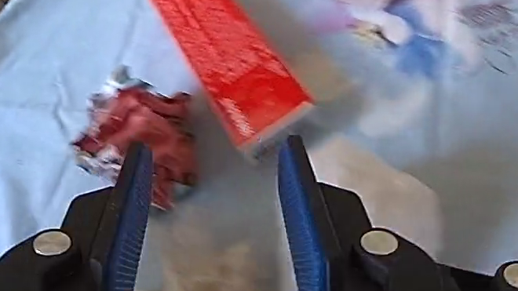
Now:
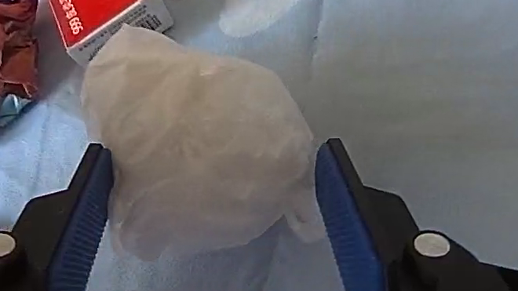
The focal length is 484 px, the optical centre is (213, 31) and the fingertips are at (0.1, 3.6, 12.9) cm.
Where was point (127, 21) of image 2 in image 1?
[288, 125]
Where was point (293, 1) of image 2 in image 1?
[416, 108]
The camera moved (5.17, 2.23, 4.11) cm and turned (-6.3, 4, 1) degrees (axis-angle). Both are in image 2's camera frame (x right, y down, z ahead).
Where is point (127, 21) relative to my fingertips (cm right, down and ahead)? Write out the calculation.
Same point in image 1: (288, 125)
Lens distortion: small
Without the rotation = (288, 125) rotated by (6.3, -4, -1) degrees = (254, 69)
Parallax in x = 254 - 127 = 127 px
Pixels from centre = 254 - 213 = 41 px
Depth = (focal length * move right - pixels from centre * move ahead) / parallax = (484 * 5.17 - 41 * 4.11) / 127 = (2502.28 - 168.51) / 127 = 2333.77 / 127 = 18.4 cm
Right of the camera = (x - centre x) * depth / focal length = (127 - 213) * 18.4 / 484 = -3.3 cm
Down from the camera = (y - centre y) * depth / focal length = (21 - 31) * 18.4 / 484 = -0.4 cm
Offset = (right, down, depth) - fingertips = (-3.3, -0.4, 18.4) - (0.1, 3.6, 12.9) = (-3.4, -4.0, 5.5) cm
Is that point where the fingertips would close? no
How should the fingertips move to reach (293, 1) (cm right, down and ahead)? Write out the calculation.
Same point in image 1: (416, 108)
Lens distortion: too large to triangulate
Depth ~ 18.0 cm
Right of the camera = (x - centre x) * depth / focal length = (293 - 213) * 18.0 / 484 = 3.0 cm
Down from the camera = (y - centre y) * depth / focal length = (1 - 31) * 18.0 / 484 = -1.1 cm
Offset = (right, down, depth) - fingertips = (3.0, -1.1, 18.0) - (0.1, 3.6, 12.9) = (2.9, -4.7, 5.1) cm
Is that point where the fingertips would close? no
